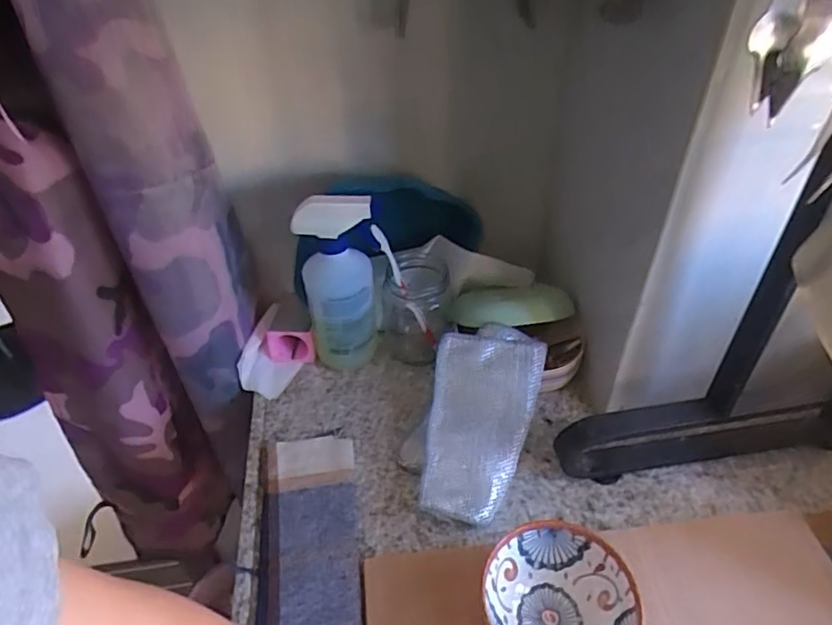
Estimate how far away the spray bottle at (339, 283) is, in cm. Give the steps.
Edge pixels: (330, 195), (339, 369)
True size ≈ 18.5 cm
Size in pixels = √((339 - 330)² + (369 - 195)²) = 174 px
Focal length ≈ 580 px
Distance = focal length · true size / size in pixels = 580 · 18.5 / 174 = 61.7 cm
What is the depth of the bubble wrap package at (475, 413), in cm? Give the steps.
Edge pixels: (496, 324), (460, 521)
True size ≈ 19.3 cm
Size in pixels = √((496 - 460)² + (521 - 324)²) = 200 px
Distance = focal length · true size / size in pixels = 580 · 19.3 / 200 = 56.0 cm
